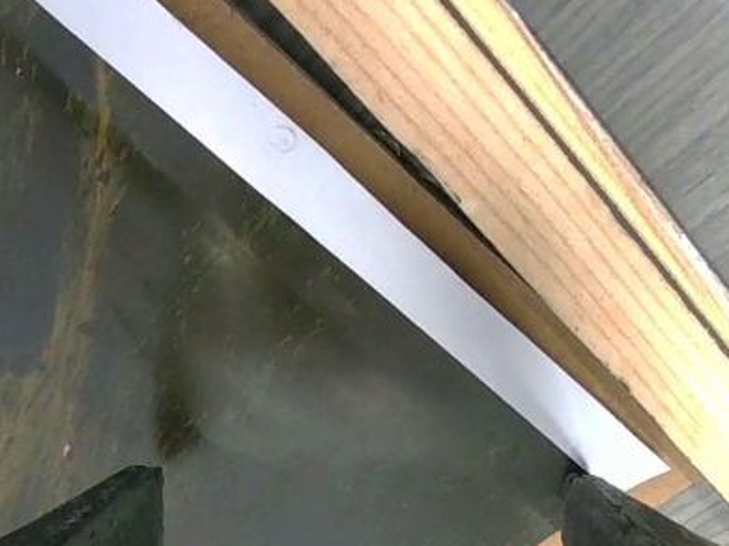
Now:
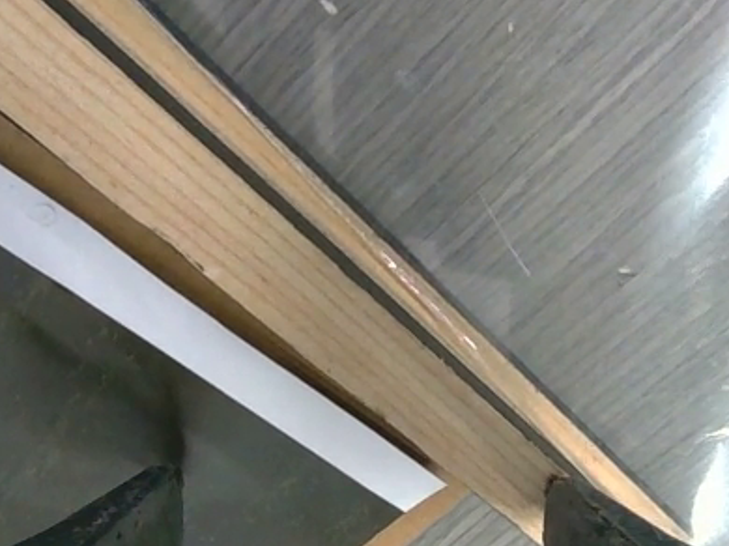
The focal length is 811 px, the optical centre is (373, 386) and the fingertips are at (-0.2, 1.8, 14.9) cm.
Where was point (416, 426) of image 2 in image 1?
[661, 400]
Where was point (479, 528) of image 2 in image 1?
[701, 519]
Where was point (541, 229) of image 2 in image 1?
out of view
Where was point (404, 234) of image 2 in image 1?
[664, 187]
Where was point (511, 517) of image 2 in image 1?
out of view
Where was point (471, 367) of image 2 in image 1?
out of view
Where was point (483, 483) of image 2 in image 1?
[725, 472]
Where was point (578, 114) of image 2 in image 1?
out of view
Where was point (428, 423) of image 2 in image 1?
[675, 398]
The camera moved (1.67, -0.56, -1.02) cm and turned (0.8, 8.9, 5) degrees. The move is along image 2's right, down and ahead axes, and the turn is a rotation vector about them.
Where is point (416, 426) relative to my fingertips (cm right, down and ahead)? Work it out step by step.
Match in image 1: (661, 400)
Lens distortion: small
Without the rotation = (661, 400) rotated by (-0.8, -8.9, -5) degrees = (526, 392)
Parallax in x = 526 - 416 = 110 px
Pixels from centre = 526 - 373 = 153 px
Depth = (focal length * move right - pixels from centre * move ahead) / parallax = (811 * 1.67 - 153 * (-1.02)) / 110 = (1354.37 - (-156.06)) / 110 = 1510.43 / 110 = 13.7 cm
Right of the camera = (x - centre x) * depth / focal length = (416 - 373) * 13.7 / 811 = 0.7 cm
Down from the camera = (y - centre y) * depth / focal length = (426 - 386) * 13.7 / 811 = 0.7 cm
Offset = (right, down, depth) - fingertips = (0.7, 0.7, 13.7) - (-0.2, 1.8, 14.9) = (0.9, -1.1, -1.2) cm
Between the fingers? maybe
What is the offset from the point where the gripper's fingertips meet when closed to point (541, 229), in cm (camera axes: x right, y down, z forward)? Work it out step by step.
Match in image 1: out of view, so can't triangulate
Estimated depth: about 14.1 cm
Right of the camera = (x - centre x) * depth / focal length = (541 - 373) * 14.1 / 811 = 2.9 cm
Down from the camera = (y - centre y) * depth / focal length = (229 - 386) * 14.1 / 811 = -2.7 cm
Offset = (right, down, depth) - fingertips = (2.9, -2.7, 14.1) - (-0.2, 1.8, 14.9) = (3.1, -4.5, -0.8) cm
Between the fingers? no
